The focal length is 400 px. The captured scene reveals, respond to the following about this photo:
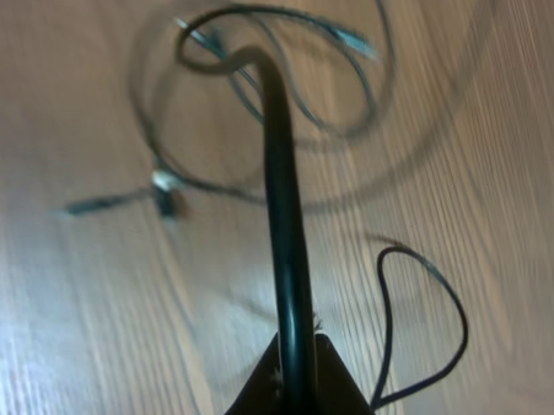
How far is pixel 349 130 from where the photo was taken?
0.358 meters

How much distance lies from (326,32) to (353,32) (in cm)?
2.6

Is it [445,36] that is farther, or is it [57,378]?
[445,36]

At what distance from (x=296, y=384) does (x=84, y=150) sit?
0.317 meters

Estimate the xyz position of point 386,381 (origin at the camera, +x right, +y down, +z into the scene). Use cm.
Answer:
(9.9, 15.7, 35.1)

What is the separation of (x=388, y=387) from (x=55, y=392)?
27.5 cm

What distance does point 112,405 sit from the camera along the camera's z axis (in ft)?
1.068

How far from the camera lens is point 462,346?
361 mm

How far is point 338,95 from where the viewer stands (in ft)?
1.177

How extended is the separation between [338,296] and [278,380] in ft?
0.953

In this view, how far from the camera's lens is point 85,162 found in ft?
1.091

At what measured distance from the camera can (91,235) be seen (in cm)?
33.0

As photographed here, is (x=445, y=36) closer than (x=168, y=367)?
No

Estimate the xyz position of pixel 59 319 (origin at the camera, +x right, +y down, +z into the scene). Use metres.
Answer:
(-0.170, 0.089, 0.324)

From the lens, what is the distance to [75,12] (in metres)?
0.337

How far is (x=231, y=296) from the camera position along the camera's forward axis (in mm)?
340
